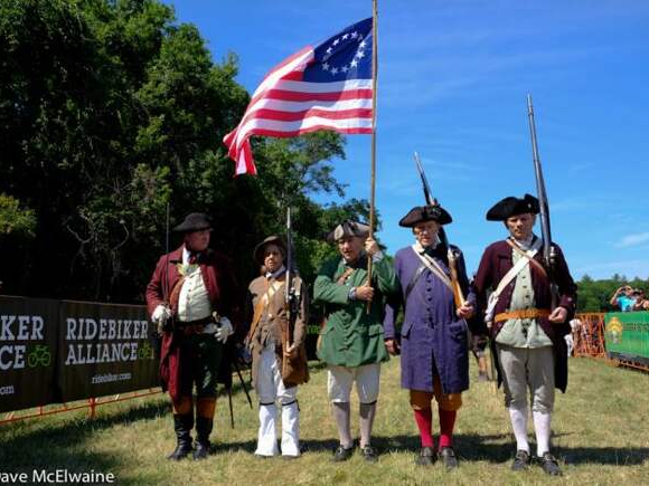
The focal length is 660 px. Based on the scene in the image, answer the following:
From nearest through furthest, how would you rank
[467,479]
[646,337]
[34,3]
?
[467,479], [646,337], [34,3]

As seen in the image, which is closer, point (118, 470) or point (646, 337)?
point (118, 470)

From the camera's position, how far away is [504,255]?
18.5 feet

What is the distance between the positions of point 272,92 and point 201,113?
20.5 meters

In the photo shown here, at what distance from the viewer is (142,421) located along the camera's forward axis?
8477mm

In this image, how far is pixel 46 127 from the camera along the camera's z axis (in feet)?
68.8

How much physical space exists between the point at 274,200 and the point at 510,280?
2799 cm

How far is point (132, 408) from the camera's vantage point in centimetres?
980

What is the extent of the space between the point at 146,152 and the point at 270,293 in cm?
1885

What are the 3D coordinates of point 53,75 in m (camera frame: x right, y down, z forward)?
(-8.12, -5.02, 19.67)

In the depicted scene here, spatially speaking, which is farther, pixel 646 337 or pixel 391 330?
pixel 646 337

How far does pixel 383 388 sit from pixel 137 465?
18.8ft

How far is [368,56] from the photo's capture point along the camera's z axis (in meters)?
6.61

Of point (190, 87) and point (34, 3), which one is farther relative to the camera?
point (190, 87)

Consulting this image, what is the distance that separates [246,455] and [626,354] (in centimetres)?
1317

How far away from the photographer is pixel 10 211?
57.9 ft

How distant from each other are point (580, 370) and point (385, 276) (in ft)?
35.6

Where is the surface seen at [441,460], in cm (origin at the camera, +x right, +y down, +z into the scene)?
(100, 186, 560)

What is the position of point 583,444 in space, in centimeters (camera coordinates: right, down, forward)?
(253, 197, 642)

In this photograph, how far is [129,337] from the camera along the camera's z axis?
9820mm

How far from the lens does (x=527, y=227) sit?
18.6ft

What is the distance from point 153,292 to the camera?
6.38 meters

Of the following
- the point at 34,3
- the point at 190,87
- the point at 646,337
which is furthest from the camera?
the point at 190,87
